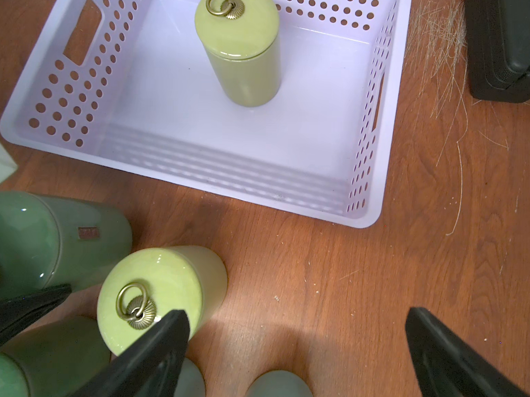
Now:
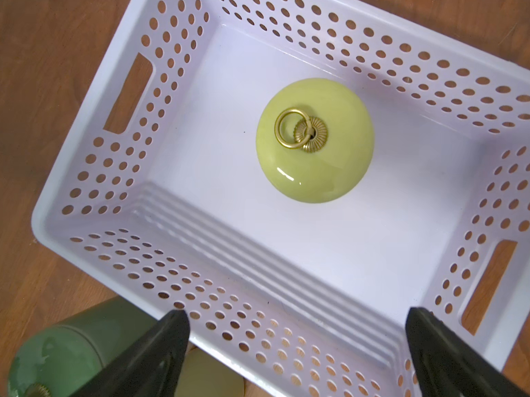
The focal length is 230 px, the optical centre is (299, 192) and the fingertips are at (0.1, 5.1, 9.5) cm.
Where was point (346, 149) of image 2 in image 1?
[259, 17]
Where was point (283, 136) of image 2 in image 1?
[213, 9]
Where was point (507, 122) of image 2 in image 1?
[369, 14]
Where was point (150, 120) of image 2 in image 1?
[104, 61]
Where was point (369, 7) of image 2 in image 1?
out of view
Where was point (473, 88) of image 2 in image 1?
out of view
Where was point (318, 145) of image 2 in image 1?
[239, 12]
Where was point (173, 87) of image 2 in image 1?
[121, 38]
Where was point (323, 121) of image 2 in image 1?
[240, 0]
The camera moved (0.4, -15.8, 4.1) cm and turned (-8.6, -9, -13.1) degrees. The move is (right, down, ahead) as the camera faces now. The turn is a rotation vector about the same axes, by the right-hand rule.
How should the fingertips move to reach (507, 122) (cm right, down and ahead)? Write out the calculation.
Same point in image 1: (369, 14)
Lens distortion: small, but non-square pixels can throw off triangulation
Depth by eye ≈ 18.8 cm
Right of the camera ≈ 17.1 cm
Down from the camera ≈ -5.3 cm
Offset = (right, down, depth) - fingertips = (17.1, -5.3, 18.8) - (0.1, 5.1, 9.5) = (17.0, -10.4, 9.3) cm
Between the fingers? no
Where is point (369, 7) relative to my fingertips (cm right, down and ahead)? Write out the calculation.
Same point in image 1: out of view, so can't triangulate
Depth by eye ≈ 16.4 cm
Right of the camera ≈ 5.0 cm
Down from the camera ≈ -12.4 cm
Offset = (right, down, depth) - fingertips = (5.0, -12.4, 16.4) - (0.1, 5.1, 9.5) = (4.9, -17.5, 6.9) cm
Between the fingers? no
